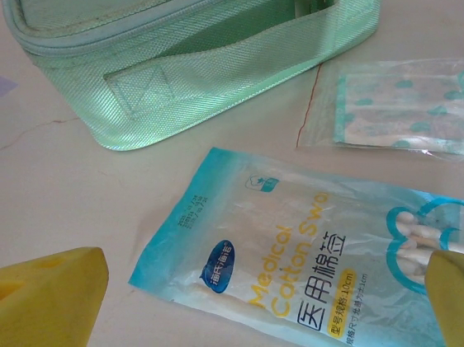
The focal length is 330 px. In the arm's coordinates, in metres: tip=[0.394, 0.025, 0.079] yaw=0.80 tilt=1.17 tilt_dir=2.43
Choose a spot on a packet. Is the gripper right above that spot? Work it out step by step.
Packet: pixel (281, 257)
Spot straight below the gripper: (282, 310)
Offset right in the image ~ 0.000 m
Offset up in the image ~ 0.022 m
Image right, in the arm's axes = (cos(yaw), sin(yaw)) = (cos(0.80), sin(0.80)) = (0.697, 0.717)
Image up, in the arm's axes = (-sin(yaw), cos(yaw)) = (-0.717, 0.697)
Move = offset right * image right + offset up * image up = 0.000 * (0.697, 0.717) + 0.022 * (-0.717, 0.697) = (-0.016, 0.015) m
Target = tip + move = (0.394, 0.025) + (-0.016, 0.015) = (0.378, 0.040) m
Length of the move = sqrt((-0.016)**2 + 0.015**2) = 0.022 m
Lined up (within 0.02 m)? 0.022 >= 0.02, so no
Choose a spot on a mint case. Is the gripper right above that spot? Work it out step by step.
Mint case: pixel (191, 43)
Spot straight below the gripper: (282, 310)
Offset right in the image ~ -0.043 m
Offset up in the image ~ 0.127 m
Image right, in the arm's axes = (cos(yaw), sin(yaw)) = (cos(0.80), sin(0.80)) = (0.697, 0.717)
Image up, in the arm's axes = (-sin(yaw), cos(yaw)) = (-0.717, 0.697)
Move = offset right * image right + offset up * image up = -0.043 * (0.697, 0.717) + 0.127 * (-0.717, 0.697) = (-0.121, 0.058) m
Target = tip + move = (0.394, 0.025) + (-0.121, 0.058) = (0.273, 0.083) m
Length of the move = sqrt((-0.121)**2 + 0.058**2) = 0.134 m
Lined up (within 0.02 m)? 0.134 >= 0.02, so no
